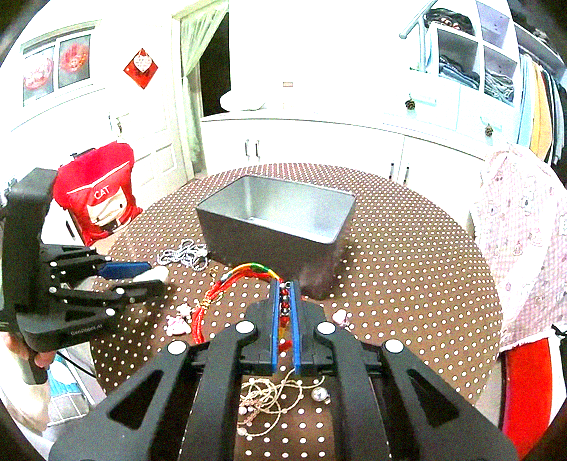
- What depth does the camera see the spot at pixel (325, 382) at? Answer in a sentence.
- The spot at pixel (325, 382) sits about 12.9 cm away.
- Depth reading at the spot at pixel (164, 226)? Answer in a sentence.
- I'd estimate 30.1 cm.
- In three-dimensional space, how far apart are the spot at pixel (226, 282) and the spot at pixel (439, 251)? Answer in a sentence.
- I'd say 26.6 cm.
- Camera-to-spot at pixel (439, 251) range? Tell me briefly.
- Roughly 23.6 cm.
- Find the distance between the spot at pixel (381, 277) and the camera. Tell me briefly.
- Approximately 21.0 cm.
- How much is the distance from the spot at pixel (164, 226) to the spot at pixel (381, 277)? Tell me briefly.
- Roughly 30.3 cm.
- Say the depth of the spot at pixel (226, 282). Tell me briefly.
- 12.6 cm or so.
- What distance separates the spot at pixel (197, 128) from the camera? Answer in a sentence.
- I'd estimate 216.2 cm.
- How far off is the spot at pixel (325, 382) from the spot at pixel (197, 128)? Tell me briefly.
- About 259.9 cm.
